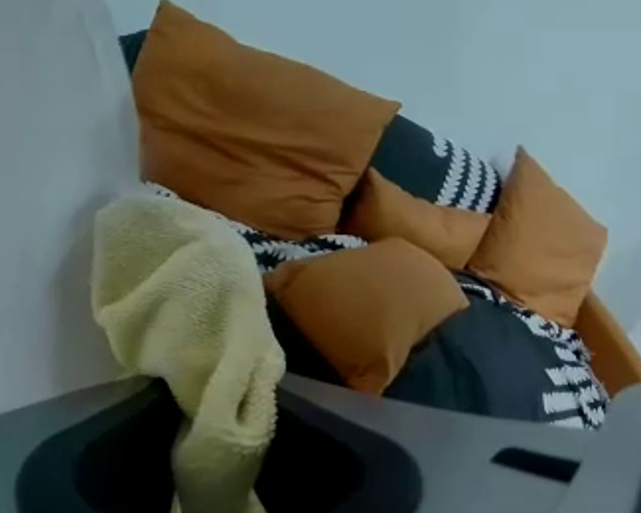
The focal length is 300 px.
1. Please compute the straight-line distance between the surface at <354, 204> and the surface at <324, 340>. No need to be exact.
40cm
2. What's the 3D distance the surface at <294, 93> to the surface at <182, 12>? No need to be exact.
28cm
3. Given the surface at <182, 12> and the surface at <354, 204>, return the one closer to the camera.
the surface at <182, 12>
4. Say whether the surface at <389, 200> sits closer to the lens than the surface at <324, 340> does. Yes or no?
no
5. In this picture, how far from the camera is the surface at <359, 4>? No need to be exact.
58cm
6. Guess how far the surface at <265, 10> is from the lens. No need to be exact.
54cm
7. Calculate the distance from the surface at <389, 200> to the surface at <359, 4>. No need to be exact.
46cm
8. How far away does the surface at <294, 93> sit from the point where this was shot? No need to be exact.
50cm
